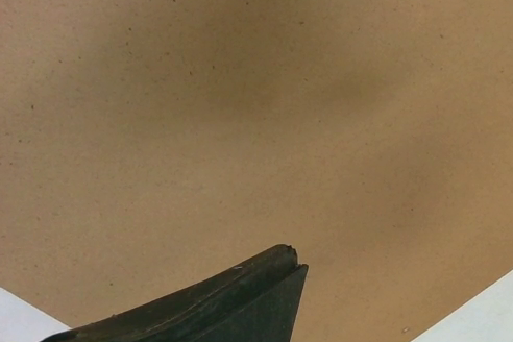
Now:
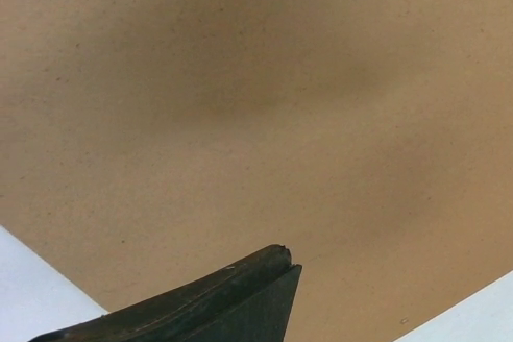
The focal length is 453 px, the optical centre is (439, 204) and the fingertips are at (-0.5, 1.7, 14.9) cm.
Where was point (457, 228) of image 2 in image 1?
[446, 235]
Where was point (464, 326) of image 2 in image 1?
[470, 329]
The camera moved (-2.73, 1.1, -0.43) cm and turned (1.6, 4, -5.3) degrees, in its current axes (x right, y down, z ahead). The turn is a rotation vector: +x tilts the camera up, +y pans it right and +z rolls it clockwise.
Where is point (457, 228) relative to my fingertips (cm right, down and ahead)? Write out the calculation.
In image 1: (446, 235)
Lens distortion: small
Corrected for the turn = (446, 235) rotated by (-1.6, -4, 5.3) degrees = (411, 247)
Shift in x = 411 - 457 = -46 px
Pixels from centre = 411 - 439 = -28 px
Depth = (focal length * move right - pixels from centre * move ahead) / shift = (453 * (-2.73) - (-28) * (-0.43)) / (-46) = (-1236.69 - 12.04) / (-46) = -1248.73 / (-46) = 27.1 cm
Right of the camera = (x - centre x) * depth / focal length = (457 - 439) * 27.1 / 453 = 1.1 cm
Down from the camera = (y - centre y) * depth / focal length = (228 - 204) * 27.1 / 453 = 1.4 cm
Offset = (right, down, depth) - fingertips = (1.1, 1.4, 27.1) - (-0.5, 1.7, 14.9) = (1.6, -0.3, 12.2) cm
Between the fingers? no
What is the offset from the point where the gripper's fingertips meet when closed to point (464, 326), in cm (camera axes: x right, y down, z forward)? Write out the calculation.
In image 1: (470, 329)
Lens distortion: small
Corrected for the turn = (470, 329) rotated by (-1.6, -4, 5.3) degrees = (426, 343)
Shift in x = 426 - 464 = -38 px
Pixels from centre = 426 - 439 = -13 px
Depth = (focal length * move right - pixels from centre * move ahead) / shift = (453 * (-2.73) - (-13) * (-0.43)) / (-38) = (-1236.69 - 5.59) / (-38) = -1242.28 / (-38) = 32.7 cm
Right of the camera = (x - centre x) * depth / focal length = (464 - 439) * 32.7 / 453 = 1.8 cm
Down from the camera = (y - centre y) * depth / focal length = (326 - 204) * 32.7 / 453 = 8.8 cm
Offset = (right, down, depth) - fingertips = (1.8, 8.8, 32.7) - (-0.5, 1.7, 14.9) = (2.3, 7.1, 17.8) cm
Between the fingers? no
